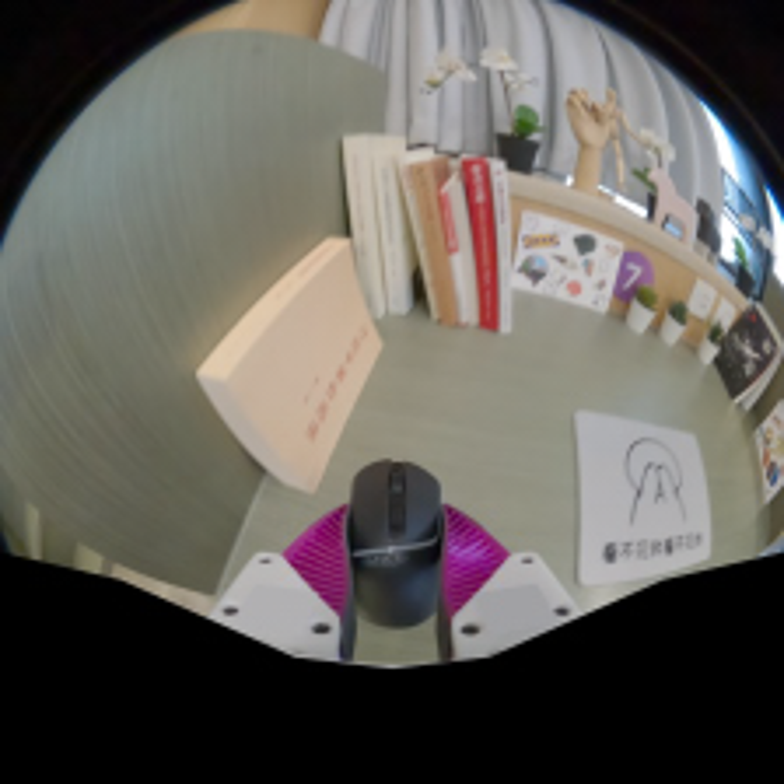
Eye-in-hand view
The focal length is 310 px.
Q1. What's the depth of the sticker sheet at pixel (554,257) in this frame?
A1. Its depth is about 17.6 inches.

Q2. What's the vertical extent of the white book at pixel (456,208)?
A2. It stands 7.7 inches high.

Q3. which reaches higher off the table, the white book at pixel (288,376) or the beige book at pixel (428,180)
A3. It's the beige book.

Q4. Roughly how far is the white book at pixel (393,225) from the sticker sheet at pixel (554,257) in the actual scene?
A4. ~12.0 inches

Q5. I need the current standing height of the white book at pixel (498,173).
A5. It's 9.2 inches tall.

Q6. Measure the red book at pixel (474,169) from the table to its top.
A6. Its top is 9.0 inches up.

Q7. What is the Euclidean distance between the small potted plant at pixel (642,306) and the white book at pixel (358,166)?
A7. They're about 20.9 inches apart.

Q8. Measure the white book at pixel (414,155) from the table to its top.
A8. It's 9.2 inches tall.

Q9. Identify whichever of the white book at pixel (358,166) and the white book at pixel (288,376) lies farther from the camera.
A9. The white book at pixel (358,166) is the farther one.

